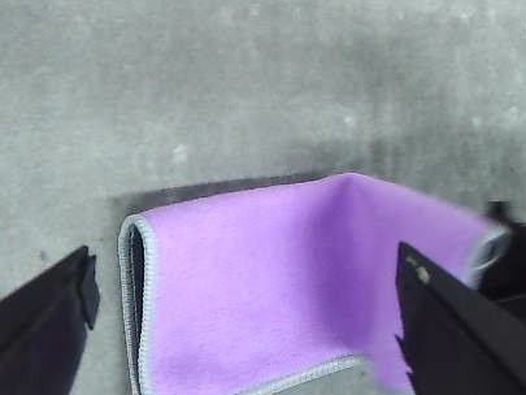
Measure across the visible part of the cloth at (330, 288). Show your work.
Physical size ≈ 16.8 cm
Opposite edges: (124, 325), (472, 263)
Size in the image = √((472 - 124)² + (325 - 263)²) = 353 px
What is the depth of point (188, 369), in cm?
29.5
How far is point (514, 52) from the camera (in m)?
0.490
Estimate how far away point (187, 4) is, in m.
0.337
